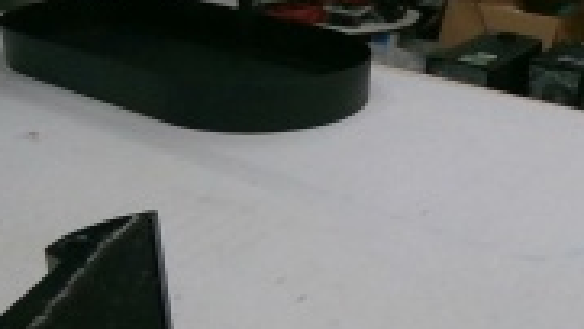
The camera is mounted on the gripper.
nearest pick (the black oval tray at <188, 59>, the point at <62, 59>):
The point at <62, 59>.
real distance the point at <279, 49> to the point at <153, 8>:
13.5 centimeters.
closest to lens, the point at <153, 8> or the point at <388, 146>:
The point at <388, 146>.
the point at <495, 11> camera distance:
260.3 centimeters.
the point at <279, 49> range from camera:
56.0 centimeters.
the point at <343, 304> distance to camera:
25.3 centimeters.
